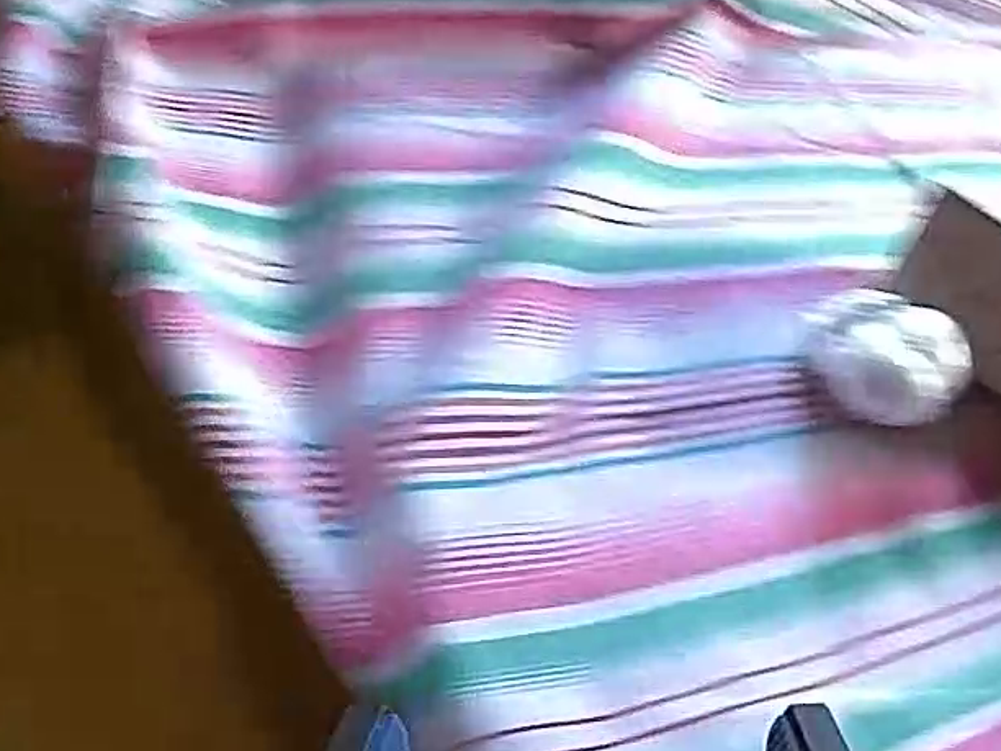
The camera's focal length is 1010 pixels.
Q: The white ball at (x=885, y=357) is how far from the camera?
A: About 29.5 centimetres.
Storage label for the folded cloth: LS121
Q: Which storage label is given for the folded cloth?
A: The label for the folded cloth is LS121.
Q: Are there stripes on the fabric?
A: Yes, there are.
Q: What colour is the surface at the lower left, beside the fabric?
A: It is brown.
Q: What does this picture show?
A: A blurry close view shows a striped, colourful cloth lying on a surface, with a shiny whitish rounded object at the right and two gripper tips at the bottom edge.
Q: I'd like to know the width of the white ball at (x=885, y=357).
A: Somewhere near 5.8 centimetres.
